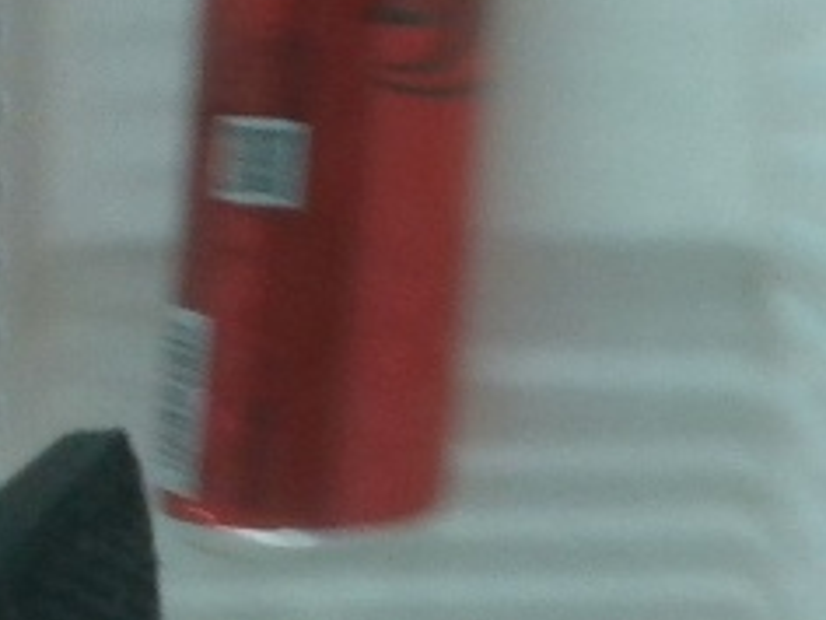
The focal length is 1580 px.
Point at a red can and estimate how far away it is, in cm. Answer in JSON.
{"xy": [330, 145], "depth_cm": 26.1}
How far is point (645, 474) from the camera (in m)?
0.323
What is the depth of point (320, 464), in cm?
26.1
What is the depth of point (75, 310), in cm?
32.8
